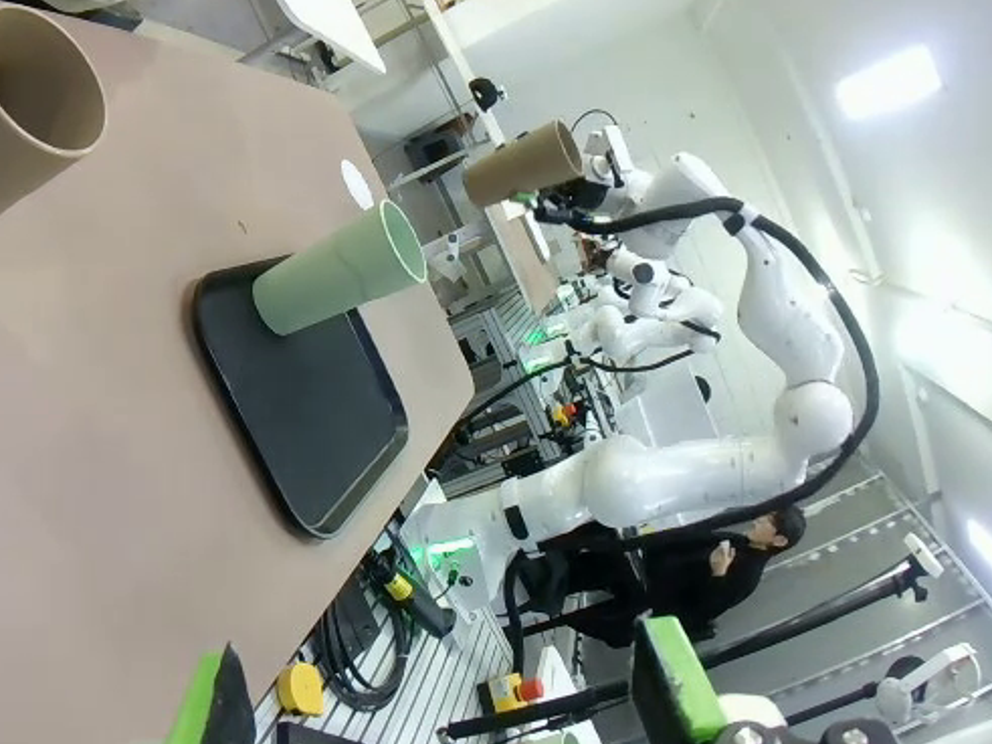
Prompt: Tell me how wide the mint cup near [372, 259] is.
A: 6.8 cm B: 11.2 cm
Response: A

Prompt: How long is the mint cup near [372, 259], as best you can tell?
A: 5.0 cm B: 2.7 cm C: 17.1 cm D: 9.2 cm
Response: C

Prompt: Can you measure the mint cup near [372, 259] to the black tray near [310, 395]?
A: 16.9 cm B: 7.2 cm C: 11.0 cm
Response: A

